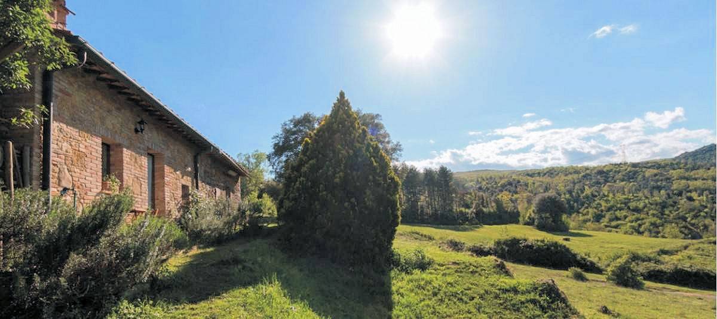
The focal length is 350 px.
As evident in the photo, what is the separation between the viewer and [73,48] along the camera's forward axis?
5.41 m

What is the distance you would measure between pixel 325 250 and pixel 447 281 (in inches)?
101

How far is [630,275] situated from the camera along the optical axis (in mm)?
13352

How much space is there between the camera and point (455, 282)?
7102 millimetres

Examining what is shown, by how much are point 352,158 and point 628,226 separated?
174ft

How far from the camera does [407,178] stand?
134ft

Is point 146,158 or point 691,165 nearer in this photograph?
point 146,158

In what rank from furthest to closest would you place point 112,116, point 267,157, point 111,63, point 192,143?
point 267,157 → point 192,143 → point 112,116 → point 111,63

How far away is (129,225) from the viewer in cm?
454

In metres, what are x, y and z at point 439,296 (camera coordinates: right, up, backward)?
(1.48, -2.51, -6.48)

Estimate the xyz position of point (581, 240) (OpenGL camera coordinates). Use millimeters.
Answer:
(17416, -6318, -27656)

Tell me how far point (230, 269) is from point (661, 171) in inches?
3530

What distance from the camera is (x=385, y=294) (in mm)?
6523

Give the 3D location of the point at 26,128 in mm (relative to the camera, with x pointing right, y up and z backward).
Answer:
(-4826, 456, -5152)

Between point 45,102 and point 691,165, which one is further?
point 691,165

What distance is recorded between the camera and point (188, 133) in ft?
34.6

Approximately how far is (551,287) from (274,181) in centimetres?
2509

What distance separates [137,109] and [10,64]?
15.8ft

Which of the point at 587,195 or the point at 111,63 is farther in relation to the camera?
the point at 587,195

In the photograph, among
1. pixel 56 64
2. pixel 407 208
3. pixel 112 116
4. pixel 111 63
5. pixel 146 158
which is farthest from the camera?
pixel 407 208

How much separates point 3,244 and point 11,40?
2.05m

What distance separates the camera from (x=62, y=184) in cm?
569

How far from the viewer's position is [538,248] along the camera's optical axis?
16.0m
